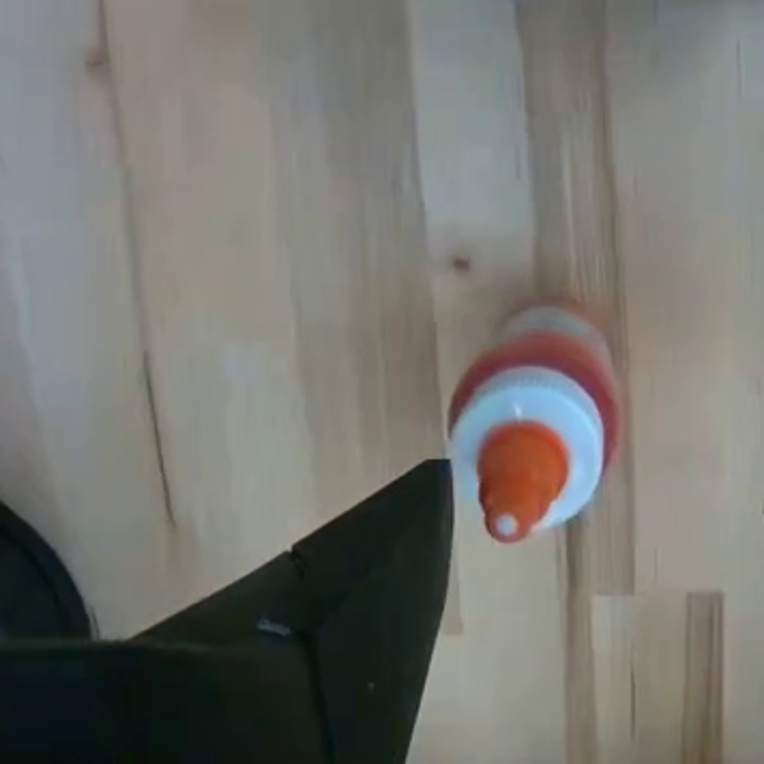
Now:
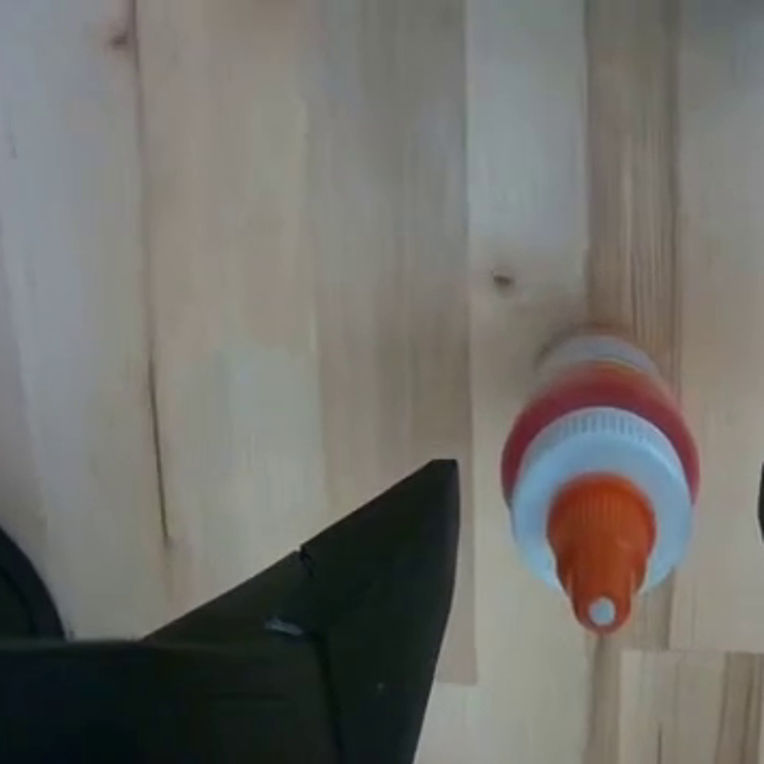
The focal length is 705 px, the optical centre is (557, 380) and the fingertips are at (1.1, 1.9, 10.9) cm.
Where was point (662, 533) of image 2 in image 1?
[578, 471]
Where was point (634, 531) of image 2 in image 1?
[549, 469]
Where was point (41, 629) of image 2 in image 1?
[67, 610]
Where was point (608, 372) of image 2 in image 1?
[549, 341]
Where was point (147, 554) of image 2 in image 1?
[155, 536]
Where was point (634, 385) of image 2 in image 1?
[573, 352]
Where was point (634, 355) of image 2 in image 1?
[578, 325]
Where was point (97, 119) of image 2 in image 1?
[81, 135]
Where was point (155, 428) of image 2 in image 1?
[154, 419]
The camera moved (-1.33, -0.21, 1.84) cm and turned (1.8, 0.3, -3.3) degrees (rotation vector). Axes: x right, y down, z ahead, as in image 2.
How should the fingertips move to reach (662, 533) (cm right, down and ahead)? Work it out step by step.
In image 1: (578, 471)
Lens distortion: small
Corrected for the turn = (578, 471) rotated by (-1.8, -0.3, 3.3) degrees = (568, 495)
Disparity in x = 568 - 662 = -94 px
Pixels from centre = 568 - 557 = 11 px
Depth = (focal length × move right - pixels from centre × move ahead) / disparity = (705 × (-1.33) - 11 × 1.84) / (-94) = (-937.65 - 20.24) / (-94) = -957.89 / (-94) = 10.2 cm
Right of the camera = (x - centre x) × depth / focal length = (662 - 557) × 10.2 / 705 = 1.5 cm
Down from the camera = (y - centre y) × depth / focal length = (533 - 380) × 10.2 / 705 = 2.2 cm
From the fingertips = (right, down, depth) - fingertips = (1.5, 2.2, 10.2) - (1.1, 1.9, 10.9) = (0.4, 0.3, -0.7) cm
Would closing now pinch that exact spot? yes
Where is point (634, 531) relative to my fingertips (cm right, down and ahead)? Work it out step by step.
In image 1: (549, 469)
Lens distortion: small
Corrected for the turn = (549, 469) rotated by (-1.8, -0.3, 3.3) degrees = (539, 491)
Disparity in x = 539 - 634 = -95 px
Pixels from centre = 539 - 557 = -18 px
Depth = (focal length × move right - pixels from centre × move ahead) / disparity = (705 × (-1.33) - (-18) × 1.84) / (-95) = (-937.65 - (-33.12)) / (-95) = -904.53 / (-95) = 9.5 cm
Right of the camera = (x - centre x) × depth / focal length = (634 - 557) × 9.5 / 705 = 1.0 cm
Down from the camera = (y - centre y) × depth / focal length = (531 - 380) × 9.5 / 705 = 2.0 cm
From the fingertips = (right, down, depth) - fingertips = (1.0, 2.0, 9.5) - (1.1, 1.9, 10.9) = (-0.1, 0.1, -1.4) cm
Would closing now pinch that exact spot? yes
